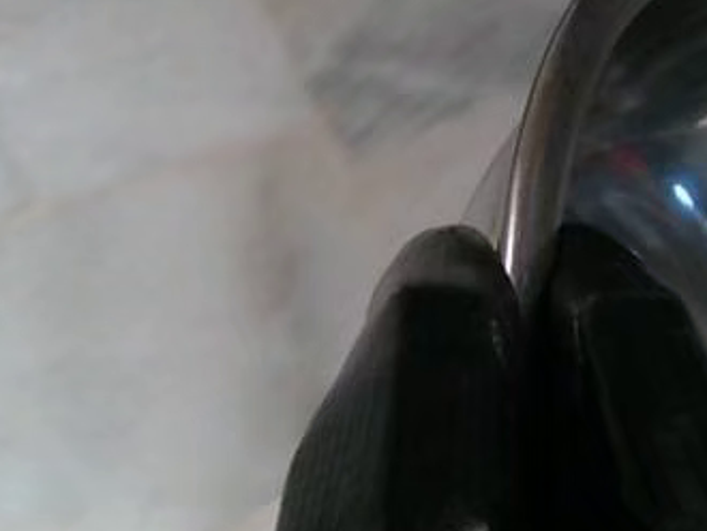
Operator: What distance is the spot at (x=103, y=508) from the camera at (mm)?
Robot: Approximately 679 mm.
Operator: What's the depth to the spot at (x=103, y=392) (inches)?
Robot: Approximately 27.3 in.
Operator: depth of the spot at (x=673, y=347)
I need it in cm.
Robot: Approximately 6.9 cm.
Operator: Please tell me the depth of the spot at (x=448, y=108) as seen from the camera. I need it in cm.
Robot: Approximately 73.2 cm.
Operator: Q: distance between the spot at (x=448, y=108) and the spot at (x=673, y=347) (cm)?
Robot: Approximately 68.1 cm.
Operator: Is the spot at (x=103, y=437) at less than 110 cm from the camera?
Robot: Yes.
